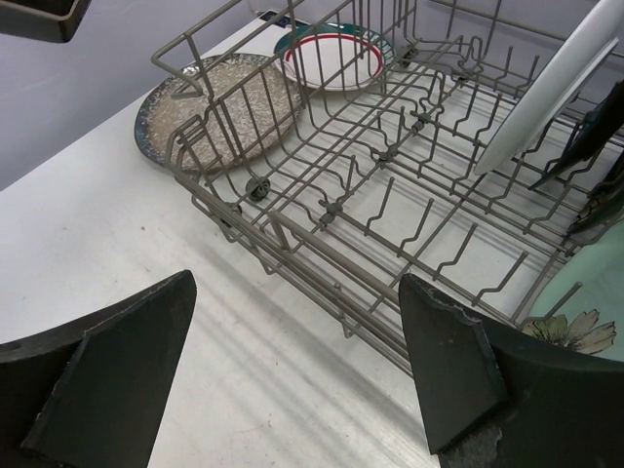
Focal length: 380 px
Must the end effector translate rightward to align with the flowered plate at 583,327? -> Yes
you're the gripper. is the dish rack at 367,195 less than 10 centimetres from your fingertips? -> No
What's the camera's distance to the flowered plate at 583,327? -> 28.7 centimetres
